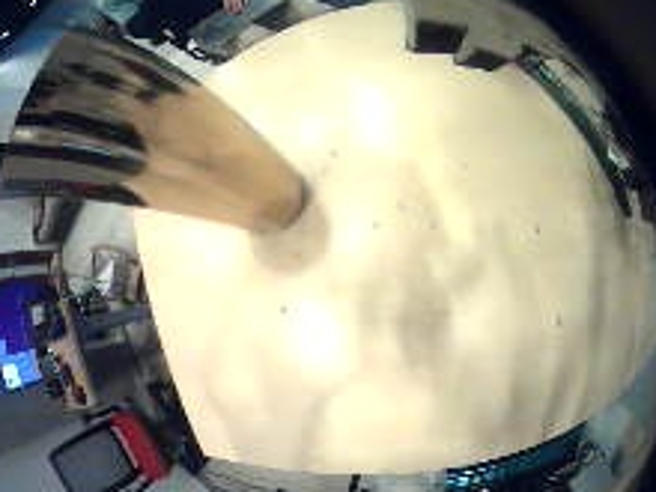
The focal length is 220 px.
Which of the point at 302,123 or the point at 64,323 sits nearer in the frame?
the point at 302,123

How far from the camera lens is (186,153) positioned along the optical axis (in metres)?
0.114

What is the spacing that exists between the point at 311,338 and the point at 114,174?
268mm

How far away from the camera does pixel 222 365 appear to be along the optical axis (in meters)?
0.299

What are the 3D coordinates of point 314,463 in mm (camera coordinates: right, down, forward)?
(2, 332, 242)

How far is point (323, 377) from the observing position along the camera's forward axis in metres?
0.264

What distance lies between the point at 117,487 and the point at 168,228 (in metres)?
1.578

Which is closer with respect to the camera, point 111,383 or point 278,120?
point 278,120

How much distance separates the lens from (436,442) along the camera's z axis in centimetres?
21.7

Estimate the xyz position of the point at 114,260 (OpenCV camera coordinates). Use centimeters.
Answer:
(-164.9, -0.9, 127.0)

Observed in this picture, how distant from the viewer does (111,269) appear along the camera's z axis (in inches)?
48.28

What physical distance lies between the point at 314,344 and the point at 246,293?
0.124 metres

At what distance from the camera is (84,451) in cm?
37.0

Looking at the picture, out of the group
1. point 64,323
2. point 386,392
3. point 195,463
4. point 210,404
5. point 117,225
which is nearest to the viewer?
point 386,392

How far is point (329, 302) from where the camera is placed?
27.7 cm

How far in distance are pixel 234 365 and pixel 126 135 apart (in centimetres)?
33.4

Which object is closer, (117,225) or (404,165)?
(404,165)

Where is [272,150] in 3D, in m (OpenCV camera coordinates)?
(-0.048, -0.094, 0.213)

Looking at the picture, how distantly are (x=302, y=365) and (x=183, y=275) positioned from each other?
0.854 feet

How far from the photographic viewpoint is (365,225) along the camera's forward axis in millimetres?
281

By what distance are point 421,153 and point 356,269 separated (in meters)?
0.167

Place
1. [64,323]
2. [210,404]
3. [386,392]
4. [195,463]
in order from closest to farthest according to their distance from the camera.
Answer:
[386,392]
[210,404]
[64,323]
[195,463]

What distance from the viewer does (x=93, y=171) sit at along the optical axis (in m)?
0.073
